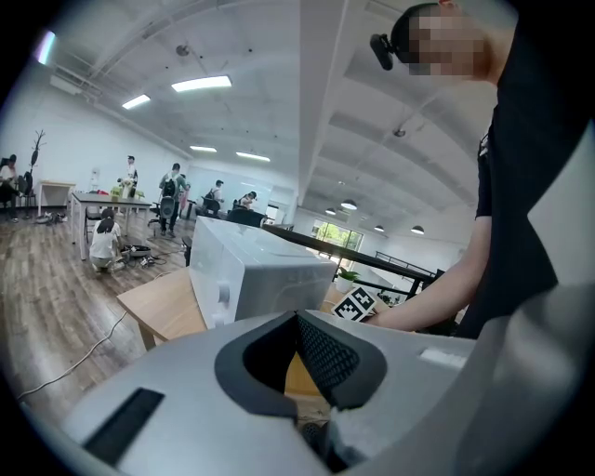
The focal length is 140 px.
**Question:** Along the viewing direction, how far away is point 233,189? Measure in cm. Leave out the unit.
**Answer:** 497.0

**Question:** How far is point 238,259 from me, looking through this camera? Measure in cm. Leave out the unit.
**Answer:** 20.7

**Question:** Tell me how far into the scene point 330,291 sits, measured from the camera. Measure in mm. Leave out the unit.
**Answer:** 849

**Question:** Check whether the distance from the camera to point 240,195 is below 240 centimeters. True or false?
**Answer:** false

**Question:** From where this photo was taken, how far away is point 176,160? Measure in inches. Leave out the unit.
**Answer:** 153.1

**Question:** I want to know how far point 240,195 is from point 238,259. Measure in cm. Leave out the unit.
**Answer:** 552.3

